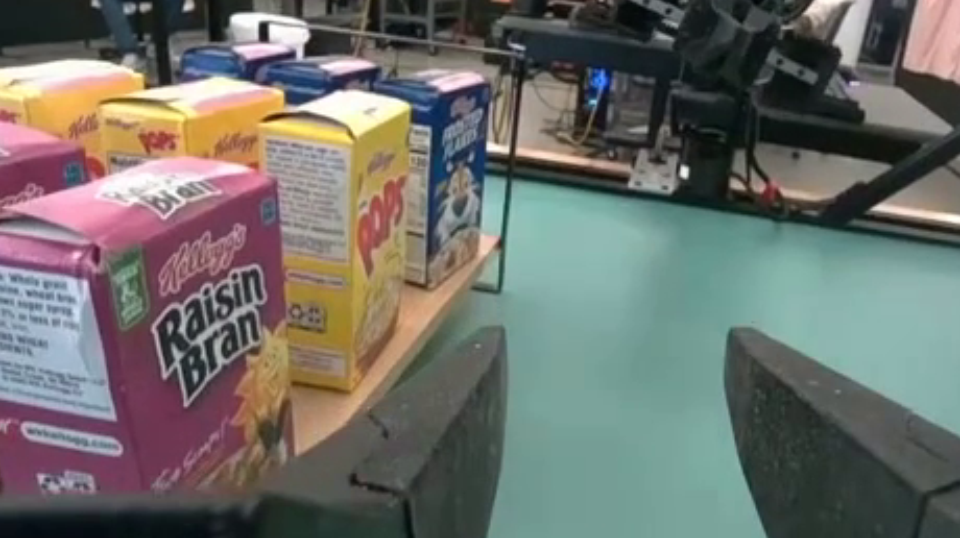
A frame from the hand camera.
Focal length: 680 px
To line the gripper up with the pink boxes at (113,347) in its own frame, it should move 113 millimetres to the left and 22 millimetres down.
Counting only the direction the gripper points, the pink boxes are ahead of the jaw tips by 41 millimetres.
